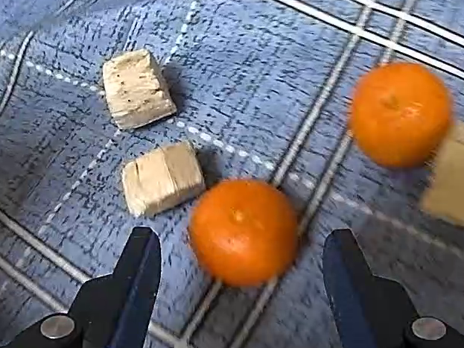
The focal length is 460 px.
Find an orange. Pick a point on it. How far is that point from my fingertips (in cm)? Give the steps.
Where the fingertips would meet: pixel (242, 246), depth: about 12.9 cm
Orange: pixel (244, 231), depth: about 12.8 cm
Ahead = object depth - fingertip depth = 12.8 - 12.9 = -0.1 cm
Right of the fingertips: about 0.1 cm
Down from the fingertips: about -0.5 cm
Straight-line distance = sqrt(ahead^2 + right^2 + down^2) = sqrt((-0.1)^2 + 0.1^2 + (-0.5)^2) = 0.5 cm
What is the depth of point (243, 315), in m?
0.136
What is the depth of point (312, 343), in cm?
12.8
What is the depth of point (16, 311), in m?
0.145
